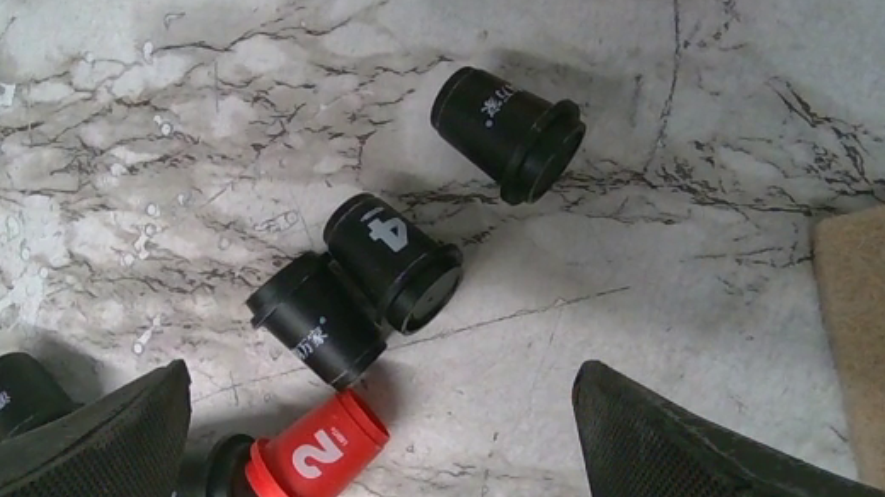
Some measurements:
The direction the brown cloth near (873, 256) must move sideways to be horizontally centred in the image is left.
Compared with the brown cloth near (873, 256), the black coffee capsule near (409, 273) sits to the left in the photo.
